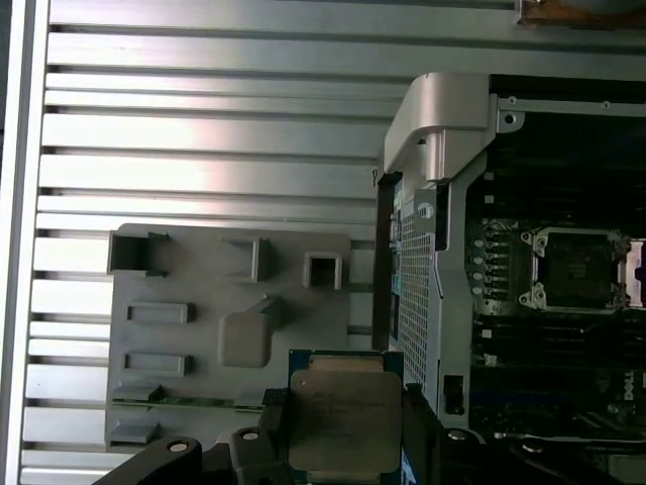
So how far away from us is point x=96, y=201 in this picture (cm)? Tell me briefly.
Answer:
38.1 cm, roughly.
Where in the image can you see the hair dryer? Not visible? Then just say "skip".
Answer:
skip
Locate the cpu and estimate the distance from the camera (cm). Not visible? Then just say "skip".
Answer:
x=343, y=420, 15.1 cm
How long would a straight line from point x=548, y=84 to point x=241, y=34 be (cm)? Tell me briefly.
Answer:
29.1 cm or so.
